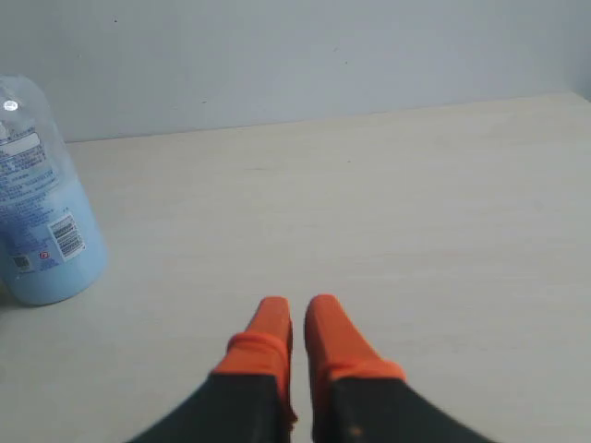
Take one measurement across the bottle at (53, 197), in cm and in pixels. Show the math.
Physical span ≈ 15.8 cm
Edges: (53, 118), (53, 303)
Apparent span = 303 - 118 = 185 px
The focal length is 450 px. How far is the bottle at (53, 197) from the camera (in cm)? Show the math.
Depth = focal length × physical span / apparent span = 450 × 15.8 / 185 = 38.4 cm
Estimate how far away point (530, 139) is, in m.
0.568
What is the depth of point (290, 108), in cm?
67.7
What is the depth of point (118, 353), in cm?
34.6
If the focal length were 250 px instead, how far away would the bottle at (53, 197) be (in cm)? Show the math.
Depth = focal length × physical span / apparent span = 250 × 15.8 / 185 = 21.4 cm
